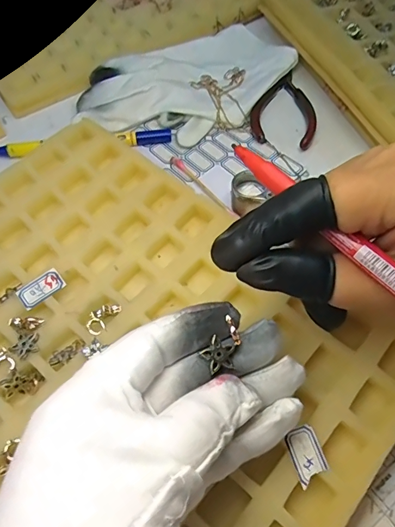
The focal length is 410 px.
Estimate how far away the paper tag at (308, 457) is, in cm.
17.7
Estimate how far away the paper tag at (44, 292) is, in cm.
22.4
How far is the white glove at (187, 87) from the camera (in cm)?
32.1
